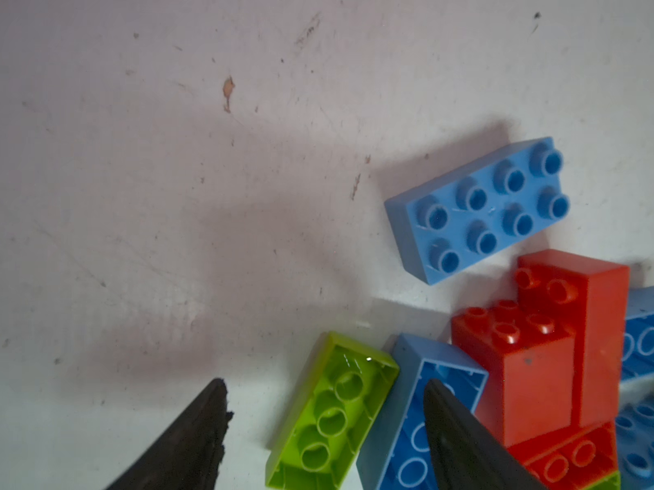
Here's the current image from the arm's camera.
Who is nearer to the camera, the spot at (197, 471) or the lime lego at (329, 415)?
The spot at (197, 471) is closer to the camera.
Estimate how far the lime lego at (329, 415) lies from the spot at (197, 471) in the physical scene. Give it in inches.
They're about 2.2 inches apart.
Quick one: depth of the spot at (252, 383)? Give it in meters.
The camera is 0.119 meters from the spot at (252, 383).
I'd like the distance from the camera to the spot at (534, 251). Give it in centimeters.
That's 13.5 centimeters.
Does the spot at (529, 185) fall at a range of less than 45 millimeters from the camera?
nope
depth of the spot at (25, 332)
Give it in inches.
That's 3.8 inches.
